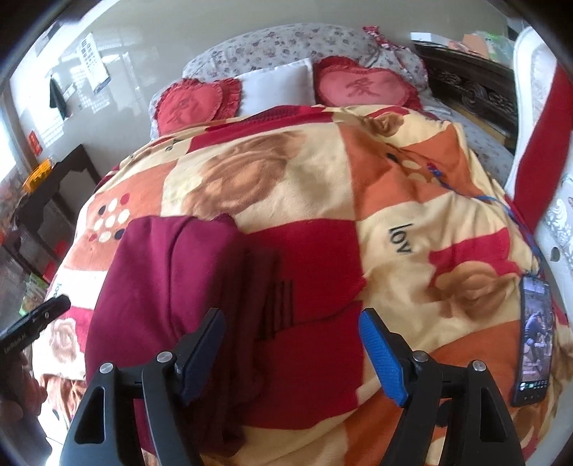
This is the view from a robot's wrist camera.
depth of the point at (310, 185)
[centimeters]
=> 27.9 centimeters
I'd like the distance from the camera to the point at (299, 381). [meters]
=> 0.162 meters
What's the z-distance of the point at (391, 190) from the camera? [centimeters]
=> 26.0 centimeters
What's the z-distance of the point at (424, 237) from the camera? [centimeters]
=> 21.9 centimeters
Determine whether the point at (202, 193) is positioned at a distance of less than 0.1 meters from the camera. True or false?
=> false
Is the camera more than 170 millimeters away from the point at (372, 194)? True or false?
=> true
